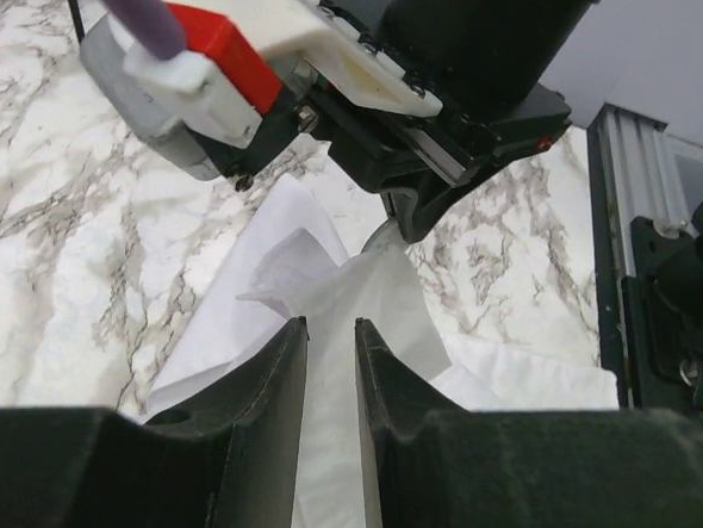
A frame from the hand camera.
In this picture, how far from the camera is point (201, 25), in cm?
Around 7.7cm
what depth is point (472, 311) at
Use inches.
Around 15.8in
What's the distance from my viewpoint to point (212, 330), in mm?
Around 339mm
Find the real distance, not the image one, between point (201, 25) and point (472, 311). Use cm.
Around 35.8cm
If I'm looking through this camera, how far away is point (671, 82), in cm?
Around 60.6cm
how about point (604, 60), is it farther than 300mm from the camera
Yes
